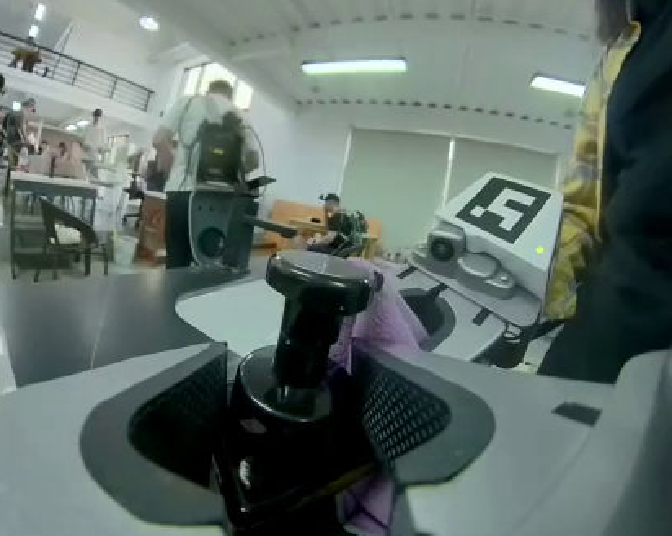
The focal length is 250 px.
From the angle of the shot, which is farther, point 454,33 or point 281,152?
point 281,152

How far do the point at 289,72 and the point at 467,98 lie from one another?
8.653ft

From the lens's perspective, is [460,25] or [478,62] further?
[478,62]

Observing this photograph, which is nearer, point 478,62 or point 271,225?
point 271,225

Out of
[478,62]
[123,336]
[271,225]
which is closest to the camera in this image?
[123,336]

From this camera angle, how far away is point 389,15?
5.299 ft

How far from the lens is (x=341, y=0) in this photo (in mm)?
1483

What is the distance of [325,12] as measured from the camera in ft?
5.41

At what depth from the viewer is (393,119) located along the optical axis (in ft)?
12.08

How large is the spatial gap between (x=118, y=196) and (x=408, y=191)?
4439 millimetres

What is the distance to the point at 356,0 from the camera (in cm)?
146.9

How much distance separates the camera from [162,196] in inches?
83.69

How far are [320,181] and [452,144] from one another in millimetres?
2340

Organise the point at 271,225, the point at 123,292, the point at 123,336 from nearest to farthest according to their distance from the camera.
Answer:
the point at 123,336 → the point at 123,292 → the point at 271,225

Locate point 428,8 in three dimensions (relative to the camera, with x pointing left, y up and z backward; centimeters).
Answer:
(-95.4, 219.7, -144.9)

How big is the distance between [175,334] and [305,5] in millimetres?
2894

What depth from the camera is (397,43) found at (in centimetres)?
198.7

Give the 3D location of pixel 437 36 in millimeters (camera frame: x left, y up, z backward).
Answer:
(-1061, 2050, -1653)

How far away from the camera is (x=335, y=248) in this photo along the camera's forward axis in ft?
9.94

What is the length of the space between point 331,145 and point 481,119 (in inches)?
100.21

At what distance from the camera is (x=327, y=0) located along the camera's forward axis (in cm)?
149.2

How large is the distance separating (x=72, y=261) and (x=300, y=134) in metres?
4.17

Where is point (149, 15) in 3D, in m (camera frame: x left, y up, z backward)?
(1.783, 2.503, -1.213)
